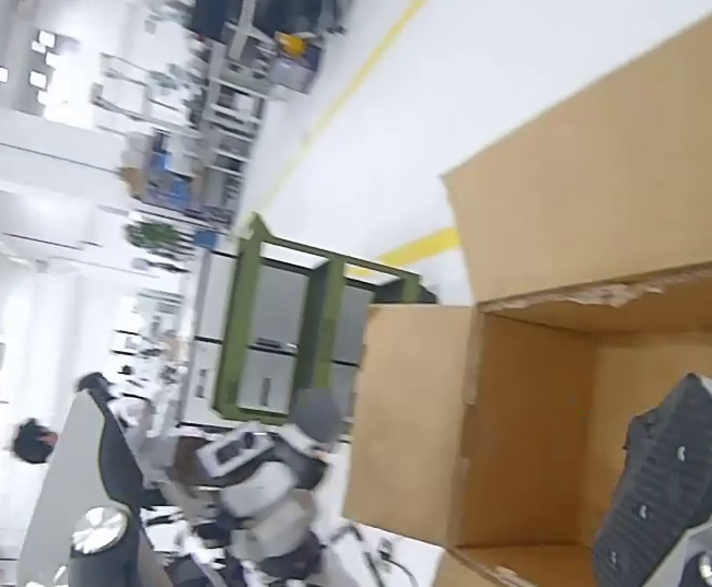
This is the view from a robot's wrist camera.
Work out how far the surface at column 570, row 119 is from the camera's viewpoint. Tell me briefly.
35.1cm, roughly.
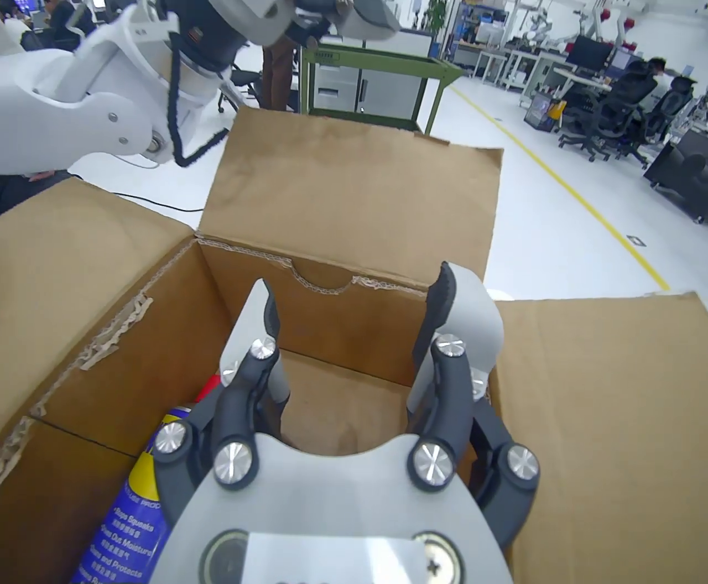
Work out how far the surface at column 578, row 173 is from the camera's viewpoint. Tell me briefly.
256.9cm, roughly.
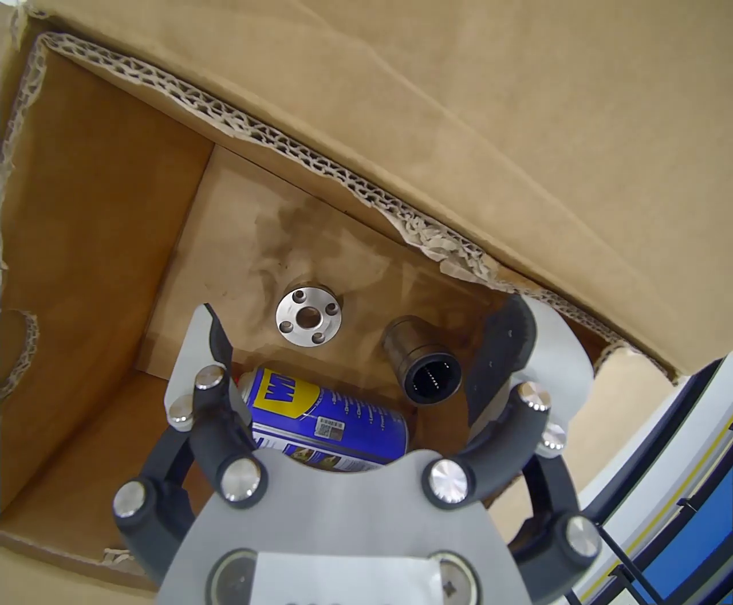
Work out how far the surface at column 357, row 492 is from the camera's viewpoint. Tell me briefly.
5.3cm, roughly.
